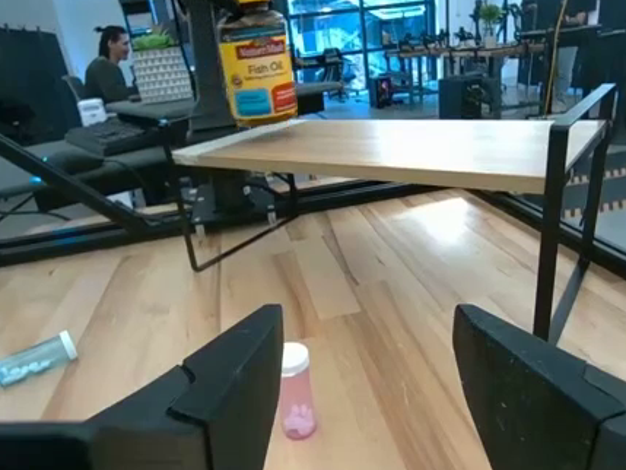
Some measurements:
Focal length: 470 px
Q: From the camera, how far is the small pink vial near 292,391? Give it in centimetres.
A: 29.8 centimetres.
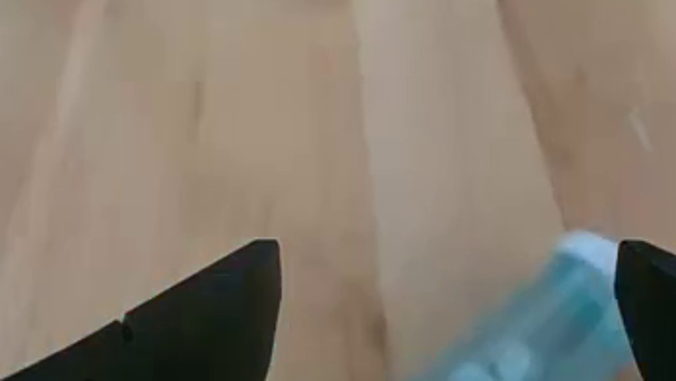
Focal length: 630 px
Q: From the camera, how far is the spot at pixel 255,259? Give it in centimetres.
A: 9.8 centimetres.
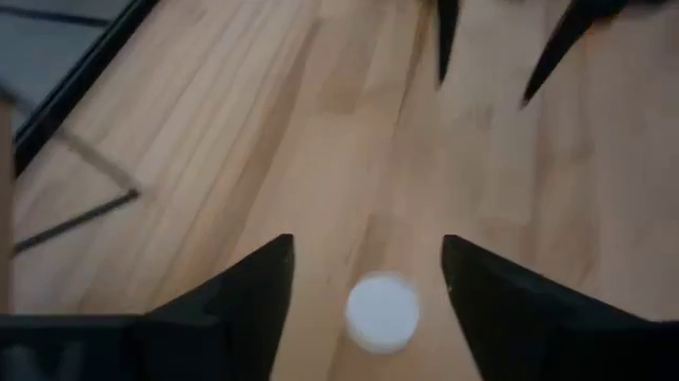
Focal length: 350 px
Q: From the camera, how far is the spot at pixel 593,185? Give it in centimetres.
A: 30.9 centimetres.
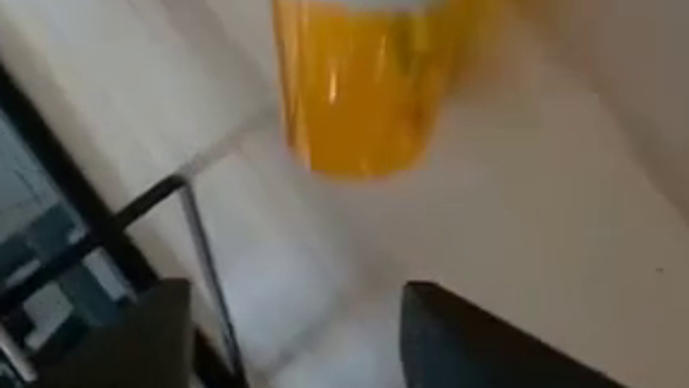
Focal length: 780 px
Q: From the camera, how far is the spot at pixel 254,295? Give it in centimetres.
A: 39.1 centimetres.
